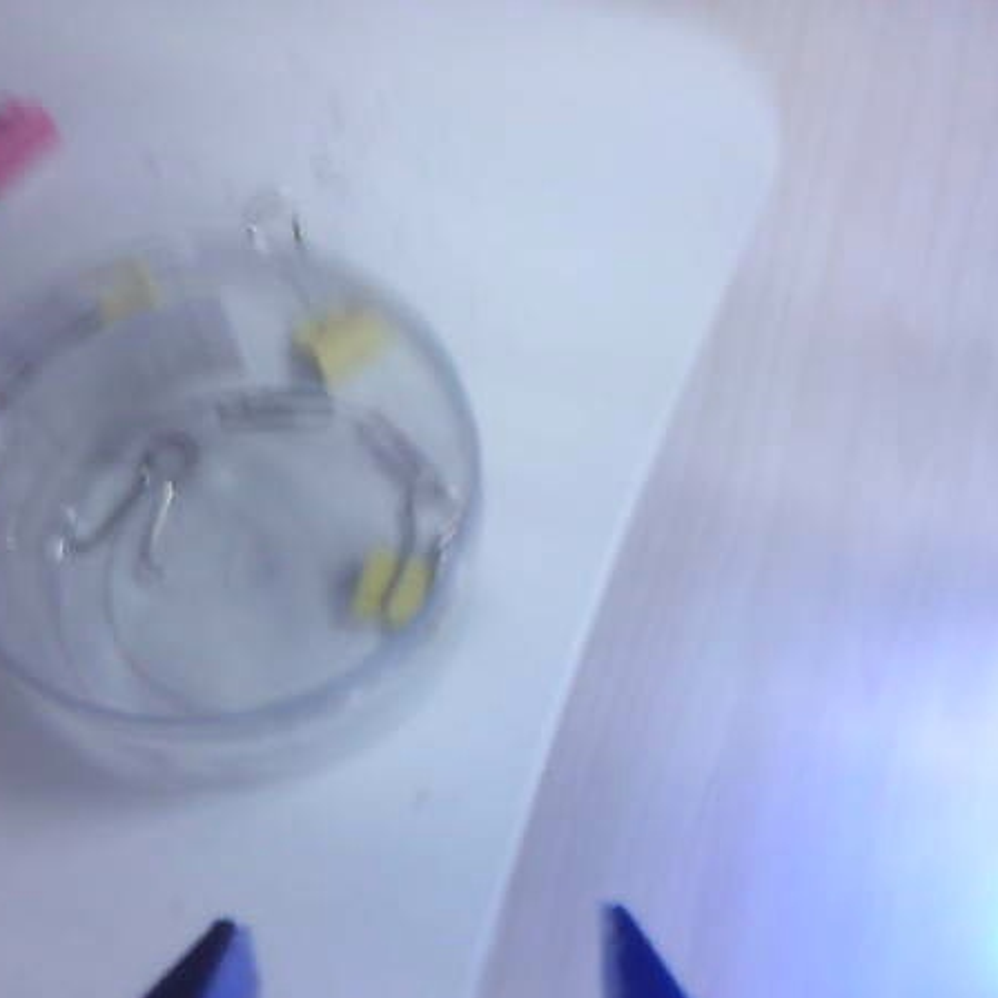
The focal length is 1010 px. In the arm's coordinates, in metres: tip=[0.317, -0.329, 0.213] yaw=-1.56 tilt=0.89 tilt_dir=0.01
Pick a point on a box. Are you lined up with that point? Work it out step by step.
Box: at (206, 513)
Spot straight below the gripper: (467, 945)
Offset right in the picture ≈ -0.069 m
Offset up in the picture ≈ 0.097 m
Picture right, in the arm's axes = (cos(yaw), sin(yaw)) = (cos(-1.56), sin(-1.56)) = (0.011, -1.000)
Picture up, in the arm's axes = (-sin(yaw), cos(yaw)) = (1.000, 0.011)
Move = offset right * picture right + offset up * picture up = -0.069 * (0.011, -1.000) + 0.097 * (1.000, 0.011) = (0.096, 0.070) m
New position = tip + move = (0.317, -0.329) + (0.096, 0.070) = (0.413, -0.259) m
Length of the move = sqrt(0.096^2 + 0.070^2) = 0.119 m
Lined up (within 0.02 m)? 0.119 >= 0.02, so no
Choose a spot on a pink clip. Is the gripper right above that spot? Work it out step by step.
Pink clip: at (1, 145)
Spot straight below the gripper: (467, 945)
Offset right in the picture ≈ -0.134 m
Offset up in the picture ≈ 0.194 m
Picture right, in the arm's axes = (cos(yaw), sin(yaw)) = (cos(-1.56), sin(-1.56)) = (0.011, -1.000)
Picture up, in the arm's axes = (-sin(yaw), cos(yaw)) = (1.000, 0.011)
Move = offset right * picture right + offset up * picture up = -0.134 * (0.011, -1.000) + 0.194 * (1.000, 0.011) = (0.193, 0.136) m
New position = tip + move = (0.317, -0.329) + (0.193, 0.136) = (0.510, -0.193) m
Length of the move = sqrt(0.193^2 + 0.136^2) = 0.236 m
Lined up (within 0.02 m)? 0.236 >= 0.02, so no
